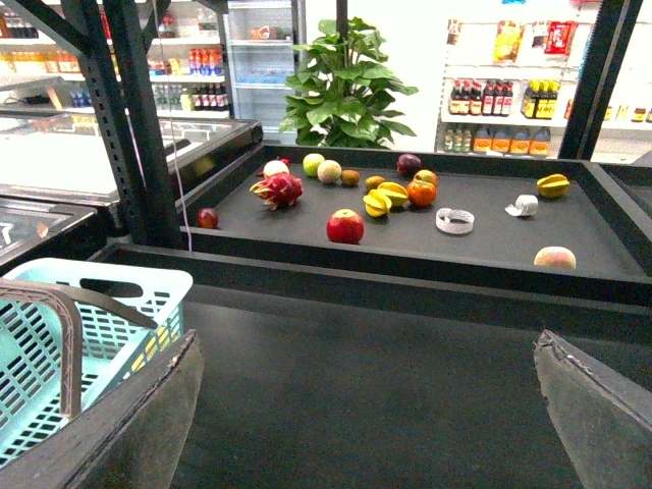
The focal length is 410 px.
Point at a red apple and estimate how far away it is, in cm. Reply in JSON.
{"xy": [344, 226], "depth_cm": 104.6}
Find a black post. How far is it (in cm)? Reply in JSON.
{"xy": [618, 30], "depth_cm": 143.9}
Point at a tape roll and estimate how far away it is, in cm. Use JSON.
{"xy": [453, 221], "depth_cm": 115.4}
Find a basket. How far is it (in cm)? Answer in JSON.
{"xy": [114, 336], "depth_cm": 61.3}
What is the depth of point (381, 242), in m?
1.073
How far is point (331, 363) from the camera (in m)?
0.696
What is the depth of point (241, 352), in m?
0.720
